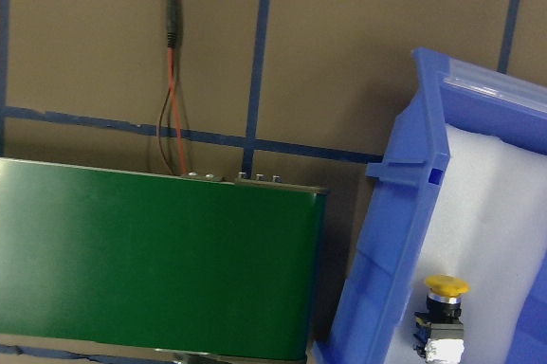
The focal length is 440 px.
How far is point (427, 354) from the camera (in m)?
0.411
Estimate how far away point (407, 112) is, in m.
0.390
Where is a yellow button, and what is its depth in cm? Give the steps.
Pixel: (446, 286)
Edges: (428, 286), (468, 286)
Span in the image = 468 - 428 = 40 px
Actual span ≈ 3.6 cm
Depth = focal length × actual span / span in the image = 440 × 3.6 / 40 = 39.6 cm
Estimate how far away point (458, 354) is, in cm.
41.0
